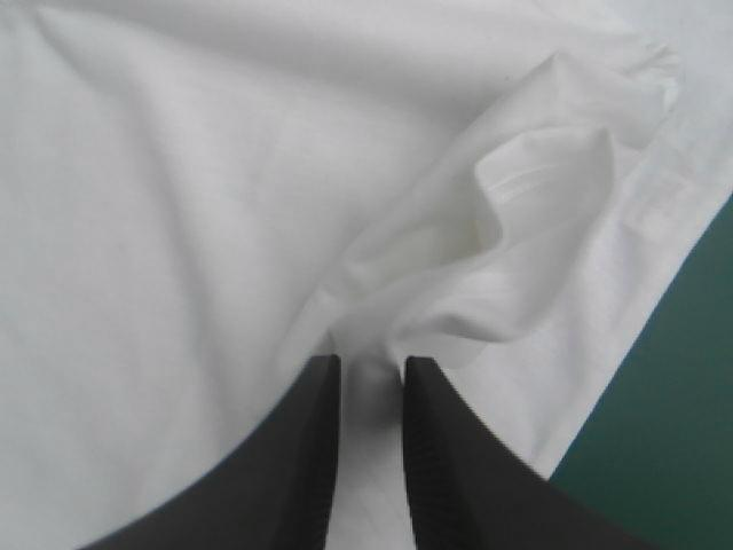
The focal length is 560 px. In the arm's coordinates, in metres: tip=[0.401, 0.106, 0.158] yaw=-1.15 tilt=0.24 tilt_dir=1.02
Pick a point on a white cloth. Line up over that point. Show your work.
White cloth: pixel (247, 186)
Where the gripper would land: (398, 306)
Gap right in the image: about -0.052 m
Gap up in the image: about 0.040 m
Image right, in the arm's axes = (cos(yaw), sin(yaw)) = (cos(-1.15), sin(-1.15)) = (0.408, -0.913)
Image up, in the arm's axes = (-sin(yaw), cos(yaw)) = (0.913, 0.408)
Move = gap right * image right + gap up * image up = -0.052 * (0.408, -0.913) + 0.040 * (0.913, 0.408) = (0.015, 0.064) m
Target = tip + move = (0.401, 0.106) + (0.015, 0.064) = (0.416, 0.170) m
Distance to move = sqrt(0.015^2 + 0.064^2) = 0.066 m
Lined up before moving (within 0.02 m)? 0.066 >= 0.02, so no
